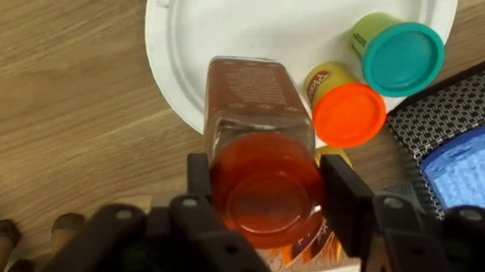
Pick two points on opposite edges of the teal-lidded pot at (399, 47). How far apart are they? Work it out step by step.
Real size: about 5.0 cm
Edges: (383, 95), (404, 22)
Apparent size = sqrt((404 - 383)^2 + (95 - 22)^2) = 76 px
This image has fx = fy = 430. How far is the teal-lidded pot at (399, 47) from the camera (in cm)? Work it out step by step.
Distance = focal length * real size / apparent size = 430 * 5.0 / 76 = 28.3 cm
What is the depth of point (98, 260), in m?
0.098
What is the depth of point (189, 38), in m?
0.323
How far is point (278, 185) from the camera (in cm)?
15.1
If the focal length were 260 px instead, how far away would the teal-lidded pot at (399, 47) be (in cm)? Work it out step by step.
Distance = focal length * real size / apparent size = 260 * 5.0 / 76 = 17.1 cm
